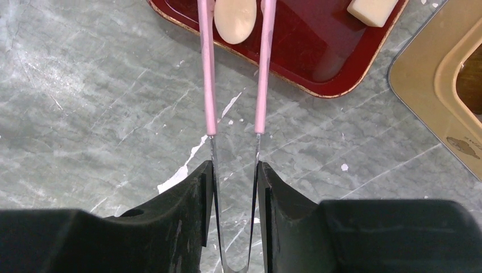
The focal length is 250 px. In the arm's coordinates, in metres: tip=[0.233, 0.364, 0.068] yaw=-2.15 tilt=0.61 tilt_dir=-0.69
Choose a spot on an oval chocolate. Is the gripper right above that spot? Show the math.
Oval chocolate: pixel (234, 23)
Where the gripper would land: (233, 139)
Gap right in the picture ≈ 0.001 m
Gap up in the picture ≈ 0.086 m
Picture right, in the arm's axes = (cos(yaw), sin(yaw)) = (cos(-2.15), sin(-2.15)) = (-0.547, -0.837)
Picture up, in the arm's axes = (-sin(yaw), cos(yaw)) = (0.837, -0.547)
Move = gap right × picture right + gap up × picture up = 0.001 × (-0.547, -0.837) + 0.086 × (0.837, -0.547) = (0.071, -0.048) m
Target = tip + move = (0.233, 0.364) + (0.071, -0.048) = (0.304, 0.316) m
Length of the move = √(0.071² + (-0.048)²) = 0.086 m
Lined up (within 0.02 m)? 0.086 ≥ 0.02, so no
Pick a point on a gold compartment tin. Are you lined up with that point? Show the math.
Gold compartment tin: pixel (432, 74)
Where the gripper would land: (233, 139)
Gap right in the picture ≈ 0.130 m
Gap up in the picture ≈ 0.053 m
Picture right, in the arm's axes = (cos(yaw), sin(yaw)) = (cos(-2.15), sin(-2.15)) = (-0.547, -0.837)
Picture up, in the arm's axes = (-sin(yaw), cos(yaw)) = (0.837, -0.547)
Move = gap right × picture right + gap up × picture up = 0.130 × (-0.547, -0.837) + 0.053 × (0.837, -0.547) = (-0.027, -0.138) m
Target = tip + move = (0.233, 0.364) + (-0.027, -0.138) = (0.206, 0.226) m
Length of the move = √((-0.027)² + (-0.138)²) = 0.141 m
Lined up (within 0.02 m)? 0.141 ≥ 0.02, so no
